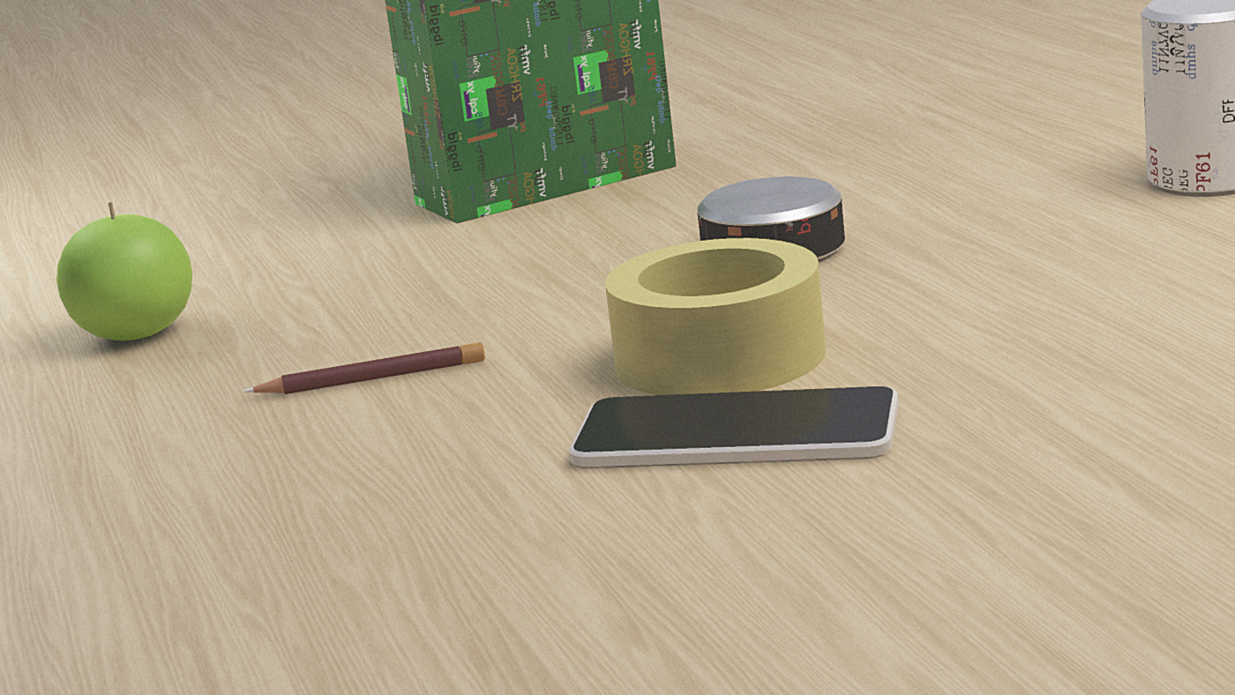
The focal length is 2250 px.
Q: the depth at the phone at column 737, row 428?
A: 105.8cm
Q: How far is the pen at column 373, row 369 from me, looking through this camera?
A: 119.7cm
Q: how far away is the can at column 776, row 213 from the phone at column 737, row 428
A: 25.7cm
Q: camera to the can at column 776, row 213 distance pls
A: 128.5cm
Q: How far is the point at column 362, row 272 from where the picture was taken?
A: 139.0cm
Q: Tell me the distance between the point at column 556, row 457 and the pen at column 373, row 369.
A: 16.6cm
Q: Report the depth value at the point at column 712, row 310.
A: 110.5cm
Q: What distance is there between the point at column 362, row 272 and the point at column 161, row 300?
A: 14.7cm
